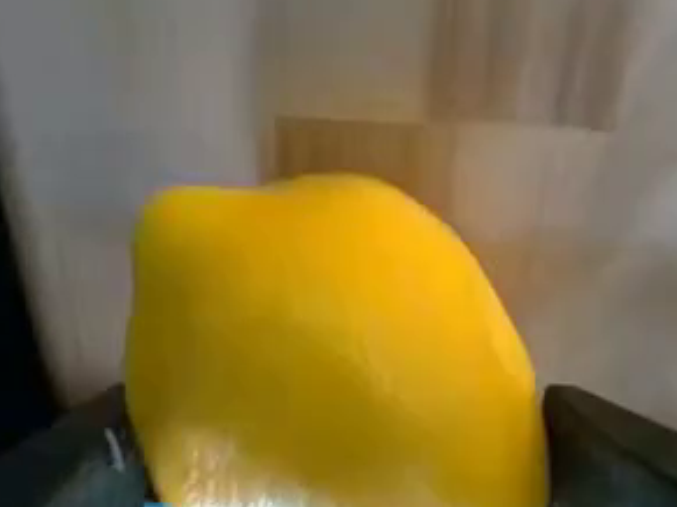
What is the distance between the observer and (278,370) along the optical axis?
81mm

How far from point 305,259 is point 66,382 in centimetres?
7.3

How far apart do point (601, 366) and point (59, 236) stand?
0.087m

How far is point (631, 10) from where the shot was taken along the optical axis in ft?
0.302

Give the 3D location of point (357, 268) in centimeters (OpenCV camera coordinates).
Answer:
(0.2, 0.2, 8.5)

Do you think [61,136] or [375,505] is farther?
[61,136]

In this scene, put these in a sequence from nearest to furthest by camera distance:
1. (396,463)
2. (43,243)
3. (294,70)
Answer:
(396,463)
(294,70)
(43,243)

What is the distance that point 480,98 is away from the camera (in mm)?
100

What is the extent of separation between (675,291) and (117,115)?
8.3cm

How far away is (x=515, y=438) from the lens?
87 mm

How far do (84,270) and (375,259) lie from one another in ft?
0.193

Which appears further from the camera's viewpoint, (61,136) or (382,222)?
(61,136)

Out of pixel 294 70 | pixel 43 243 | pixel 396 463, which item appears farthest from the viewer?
pixel 43 243

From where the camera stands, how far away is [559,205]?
10.5 centimetres

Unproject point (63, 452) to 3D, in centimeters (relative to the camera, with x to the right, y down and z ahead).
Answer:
(-2.9, 2.1, 7.8)

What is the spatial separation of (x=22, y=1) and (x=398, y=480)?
8.0 centimetres

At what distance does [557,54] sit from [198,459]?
0.065 m

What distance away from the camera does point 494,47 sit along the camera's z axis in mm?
96

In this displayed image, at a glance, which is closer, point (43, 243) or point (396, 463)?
point (396, 463)

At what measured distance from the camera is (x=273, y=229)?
86 mm

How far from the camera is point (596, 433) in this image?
0.302 ft

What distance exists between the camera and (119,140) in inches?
4.35

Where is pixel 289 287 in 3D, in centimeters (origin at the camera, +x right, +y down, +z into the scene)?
(-0.5, 0.4, 8.3)
